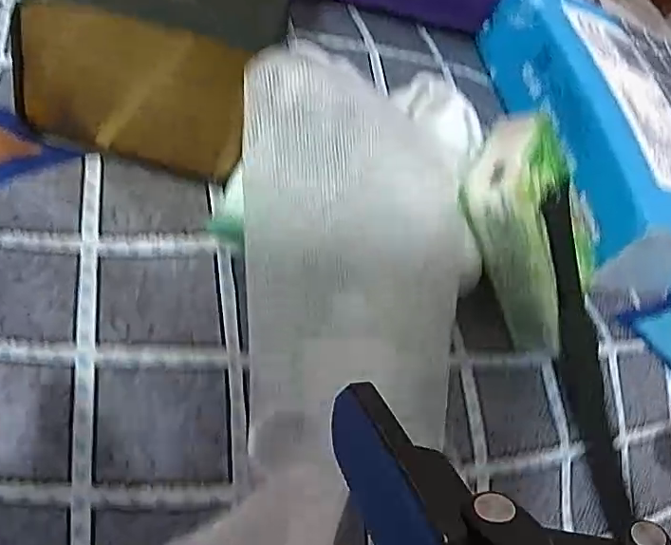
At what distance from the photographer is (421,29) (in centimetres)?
30.2

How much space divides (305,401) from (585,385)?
5.30 inches

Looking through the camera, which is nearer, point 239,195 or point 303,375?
point 303,375

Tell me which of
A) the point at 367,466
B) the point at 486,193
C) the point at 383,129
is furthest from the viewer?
the point at 486,193

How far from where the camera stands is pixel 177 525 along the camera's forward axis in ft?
0.460

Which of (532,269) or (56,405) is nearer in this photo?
(56,405)

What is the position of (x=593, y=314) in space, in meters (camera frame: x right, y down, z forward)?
(0.120, 0.020, 0.248)

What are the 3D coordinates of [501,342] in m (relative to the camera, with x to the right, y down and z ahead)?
(0.065, 0.026, 0.218)

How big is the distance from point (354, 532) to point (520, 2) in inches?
10.07

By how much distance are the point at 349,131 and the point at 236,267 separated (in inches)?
2.31

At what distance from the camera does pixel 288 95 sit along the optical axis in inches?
5.64

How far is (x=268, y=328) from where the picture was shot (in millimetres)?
138

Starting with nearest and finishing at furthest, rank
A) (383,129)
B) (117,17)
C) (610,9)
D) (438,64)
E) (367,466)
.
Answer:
(367,466)
(117,17)
(383,129)
(438,64)
(610,9)

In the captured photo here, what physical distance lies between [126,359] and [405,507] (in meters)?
0.098

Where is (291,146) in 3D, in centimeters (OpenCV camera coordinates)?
(-1.0, -3.1, 14.3)

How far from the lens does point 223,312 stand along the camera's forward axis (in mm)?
174

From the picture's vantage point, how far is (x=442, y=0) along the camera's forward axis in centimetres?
28.9

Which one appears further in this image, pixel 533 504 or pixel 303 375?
pixel 533 504

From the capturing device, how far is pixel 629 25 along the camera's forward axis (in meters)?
0.487

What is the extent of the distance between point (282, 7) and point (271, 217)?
0.235ft

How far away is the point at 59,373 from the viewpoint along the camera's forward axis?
0.470ft

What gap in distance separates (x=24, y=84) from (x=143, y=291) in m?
0.077

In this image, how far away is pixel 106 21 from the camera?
13.8 cm
